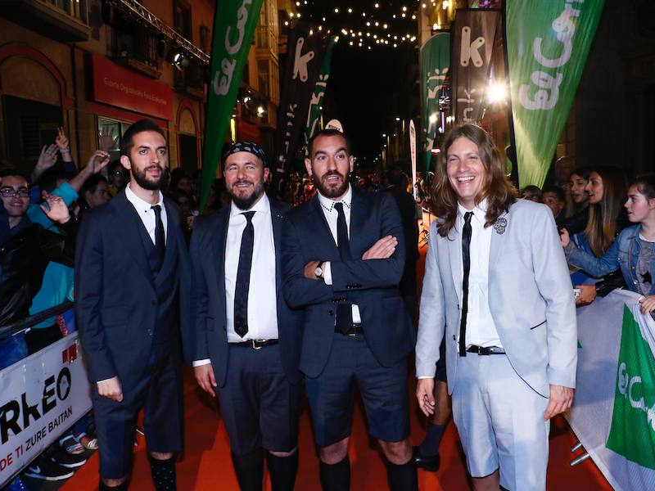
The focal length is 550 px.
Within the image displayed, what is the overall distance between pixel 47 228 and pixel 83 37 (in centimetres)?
1044

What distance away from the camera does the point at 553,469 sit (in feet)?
13.8

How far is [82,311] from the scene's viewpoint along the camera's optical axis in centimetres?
306

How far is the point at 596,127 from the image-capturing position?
11743mm

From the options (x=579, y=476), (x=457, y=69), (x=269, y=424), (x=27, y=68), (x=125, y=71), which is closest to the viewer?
(x=269, y=424)

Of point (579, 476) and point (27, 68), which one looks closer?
point (579, 476)

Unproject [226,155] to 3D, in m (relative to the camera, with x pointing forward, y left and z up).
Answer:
(3.51, 0.64, 0.58)

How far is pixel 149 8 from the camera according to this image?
1810 cm

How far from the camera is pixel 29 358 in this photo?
3657 mm

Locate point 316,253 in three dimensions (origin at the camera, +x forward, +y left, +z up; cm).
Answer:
(321, 6, -5)

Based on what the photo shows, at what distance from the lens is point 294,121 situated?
881 centimetres

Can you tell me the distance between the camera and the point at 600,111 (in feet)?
38.3

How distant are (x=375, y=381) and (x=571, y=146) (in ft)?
36.5

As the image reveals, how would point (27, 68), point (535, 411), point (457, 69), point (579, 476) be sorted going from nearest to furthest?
point (535, 411) → point (579, 476) → point (457, 69) → point (27, 68)

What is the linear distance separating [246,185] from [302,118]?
18.8 feet

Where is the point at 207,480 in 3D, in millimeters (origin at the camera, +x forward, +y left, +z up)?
(4272, 929, -1825)

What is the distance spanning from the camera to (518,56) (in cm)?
435

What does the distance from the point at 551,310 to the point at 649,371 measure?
3.53ft

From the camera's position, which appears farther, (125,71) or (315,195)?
(125,71)

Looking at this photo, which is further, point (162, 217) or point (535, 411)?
point (162, 217)

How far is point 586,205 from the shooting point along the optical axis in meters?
6.24

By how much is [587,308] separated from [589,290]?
29 centimetres

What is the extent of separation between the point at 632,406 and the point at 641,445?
24 cm
